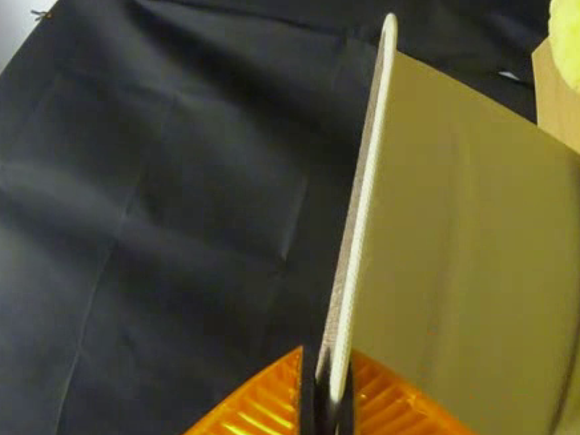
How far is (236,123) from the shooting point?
3.131 feet

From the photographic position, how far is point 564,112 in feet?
1.918

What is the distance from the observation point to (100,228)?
36.51 inches

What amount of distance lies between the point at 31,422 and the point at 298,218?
0.906 m

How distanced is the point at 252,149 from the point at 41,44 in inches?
29.66

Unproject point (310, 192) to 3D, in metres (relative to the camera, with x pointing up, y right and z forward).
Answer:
(0.061, 0.043, 0.923)

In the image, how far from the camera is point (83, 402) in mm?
850

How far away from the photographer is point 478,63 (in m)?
0.847

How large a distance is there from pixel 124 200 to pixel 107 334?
0.348 m

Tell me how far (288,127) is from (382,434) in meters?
0.899

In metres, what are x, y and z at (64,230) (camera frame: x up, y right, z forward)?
(-0.048, -0.527, 0.928)

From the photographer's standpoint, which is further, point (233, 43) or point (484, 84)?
point (233, 43)

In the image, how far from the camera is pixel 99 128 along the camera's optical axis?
3.193ft

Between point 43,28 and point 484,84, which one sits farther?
point 43,28

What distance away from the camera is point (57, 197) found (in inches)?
37.14

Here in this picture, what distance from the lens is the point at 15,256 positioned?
91.7 cm

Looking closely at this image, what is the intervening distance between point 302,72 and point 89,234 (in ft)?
2.118

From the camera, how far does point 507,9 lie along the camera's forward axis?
0.704 meters

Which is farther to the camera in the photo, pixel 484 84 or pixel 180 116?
pixel 180 116

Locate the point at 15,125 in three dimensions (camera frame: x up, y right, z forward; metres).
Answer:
(0.255, -0.744, 0.983)

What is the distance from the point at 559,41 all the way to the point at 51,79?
1.159m
